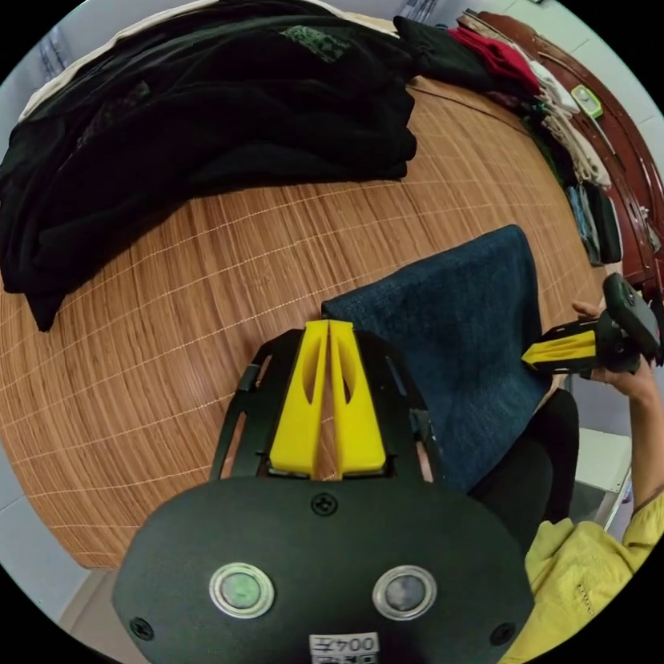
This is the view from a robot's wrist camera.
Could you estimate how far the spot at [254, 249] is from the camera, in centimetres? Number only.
30.1
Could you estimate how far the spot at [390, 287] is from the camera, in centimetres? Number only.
22.8
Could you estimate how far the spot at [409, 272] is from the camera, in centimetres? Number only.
23.9
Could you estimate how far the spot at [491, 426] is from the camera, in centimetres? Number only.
29.5
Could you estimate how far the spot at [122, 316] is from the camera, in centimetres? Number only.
25.0
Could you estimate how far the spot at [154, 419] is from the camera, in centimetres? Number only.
25.3
